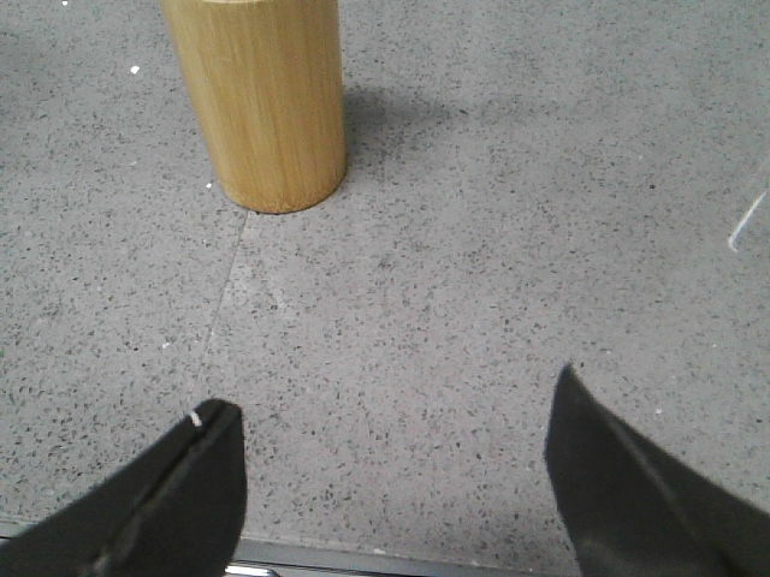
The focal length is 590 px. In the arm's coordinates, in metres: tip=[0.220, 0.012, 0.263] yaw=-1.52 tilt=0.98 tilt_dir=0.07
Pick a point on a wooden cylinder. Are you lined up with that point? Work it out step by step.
Wooden cylinder: pixel (255, 103)
Spot straight below the gripper: (406, 575)
Gap right in the image ≈ -0.065 m
Gap up in the image ≈ 0.187 m
Image right, in the arm's axes = (cos(yaw), sin(yaw)) = (cos(-1.52), sin(-1.52)) = (0.051, -0.999)
Image up, in the arm's axes = (-sin(yaw), cos(yaw)) = (0.999, 0.051)
Move = gap right × image right + gap up × image up = -0.065 × (0.051, -0.999) + 0.187 × (0.999, 0.051) = (0.183, 0.074) m
Target = tip + move = (0.220, 0.012) + (0.183, 0.074) = (0.403, 0.086) m
Length of the move = √(0.183² + 0.074²) = 0.197 m
Lined up (within 0.02 m)? 0.197 ≥ 0.02, so no
